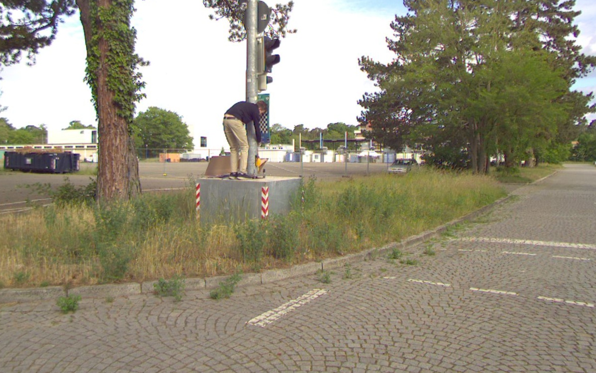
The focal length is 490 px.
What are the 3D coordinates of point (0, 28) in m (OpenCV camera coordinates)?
(-8.24, -4.18, 12.43)

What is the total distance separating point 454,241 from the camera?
31.0ft

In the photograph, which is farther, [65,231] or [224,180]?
[224,180]

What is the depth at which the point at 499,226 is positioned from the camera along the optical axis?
11.5m

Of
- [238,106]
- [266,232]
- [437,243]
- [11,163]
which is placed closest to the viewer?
[266,232]

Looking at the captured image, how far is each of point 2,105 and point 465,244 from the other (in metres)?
26.6

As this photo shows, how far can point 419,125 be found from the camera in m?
37.5

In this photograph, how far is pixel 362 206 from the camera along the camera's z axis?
938 cm

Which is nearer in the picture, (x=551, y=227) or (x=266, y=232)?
(x=266, y=232)

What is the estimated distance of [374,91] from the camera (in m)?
43.8

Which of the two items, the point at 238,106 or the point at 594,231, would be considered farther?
the point at 594,231

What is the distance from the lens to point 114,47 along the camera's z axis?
360 inches

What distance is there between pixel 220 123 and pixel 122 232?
2332 mm

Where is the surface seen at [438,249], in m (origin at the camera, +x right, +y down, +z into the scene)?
(2.37, 1.01, 8.74)

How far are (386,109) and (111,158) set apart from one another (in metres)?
36.0

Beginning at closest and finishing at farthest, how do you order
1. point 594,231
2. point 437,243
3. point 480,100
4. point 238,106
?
point 238,106 < point 437,243 < point 594,231 < point 480,100

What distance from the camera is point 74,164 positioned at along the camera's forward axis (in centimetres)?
3632

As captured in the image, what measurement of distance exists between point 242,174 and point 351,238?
6.68 ft

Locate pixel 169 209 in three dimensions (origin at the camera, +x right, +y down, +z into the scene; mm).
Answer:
(-2176, 369, 8050)

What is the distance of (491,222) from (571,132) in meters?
71.6

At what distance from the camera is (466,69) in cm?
3412

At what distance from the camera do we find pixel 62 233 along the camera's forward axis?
21.7 feet

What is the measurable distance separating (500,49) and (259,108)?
27.6 metres
